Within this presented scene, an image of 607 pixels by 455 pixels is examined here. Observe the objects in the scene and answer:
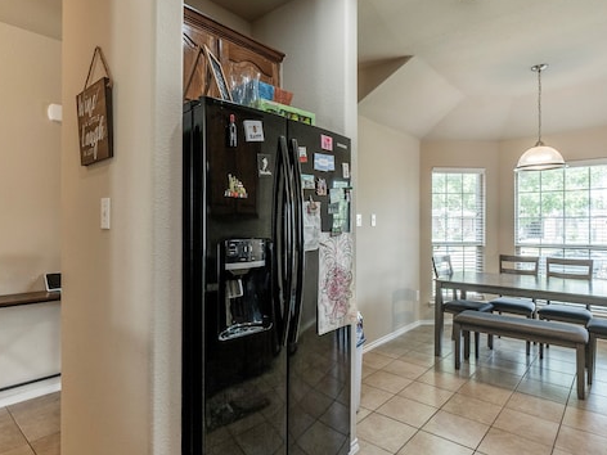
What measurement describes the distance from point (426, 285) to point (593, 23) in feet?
10.5

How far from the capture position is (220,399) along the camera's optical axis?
4.63ft

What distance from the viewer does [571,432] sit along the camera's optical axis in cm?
237

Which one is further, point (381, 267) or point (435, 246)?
point (435, 246)

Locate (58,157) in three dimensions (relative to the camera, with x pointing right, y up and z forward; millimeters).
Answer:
(-1824, 527, 2923)

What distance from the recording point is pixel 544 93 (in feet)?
13.7

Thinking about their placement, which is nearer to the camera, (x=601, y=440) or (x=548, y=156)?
(x=601, y=440)

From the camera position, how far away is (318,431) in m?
1.85

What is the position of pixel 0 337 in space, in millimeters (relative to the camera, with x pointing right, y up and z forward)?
(-2081, -752, 2751)

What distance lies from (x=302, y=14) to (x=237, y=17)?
0.56 meters

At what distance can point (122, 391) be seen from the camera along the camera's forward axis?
1451 millimetres

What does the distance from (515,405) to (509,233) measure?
278 centimetres

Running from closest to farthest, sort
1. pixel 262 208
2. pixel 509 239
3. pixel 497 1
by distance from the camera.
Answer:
pixel 262 208
pixel 497 1
pixel 509 239

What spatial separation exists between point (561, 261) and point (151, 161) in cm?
414

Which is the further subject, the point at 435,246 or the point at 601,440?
the point at 435,246

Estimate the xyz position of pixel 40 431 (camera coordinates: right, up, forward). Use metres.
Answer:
(-1.58, -1.23, 2.42)

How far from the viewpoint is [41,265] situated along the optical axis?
2.89m

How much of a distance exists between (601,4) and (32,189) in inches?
161

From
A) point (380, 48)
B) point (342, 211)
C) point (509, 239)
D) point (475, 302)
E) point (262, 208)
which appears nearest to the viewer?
point (262, 208)

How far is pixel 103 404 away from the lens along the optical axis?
157cm

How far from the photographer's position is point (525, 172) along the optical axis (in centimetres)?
487

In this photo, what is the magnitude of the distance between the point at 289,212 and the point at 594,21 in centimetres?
275

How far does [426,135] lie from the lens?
4.83m
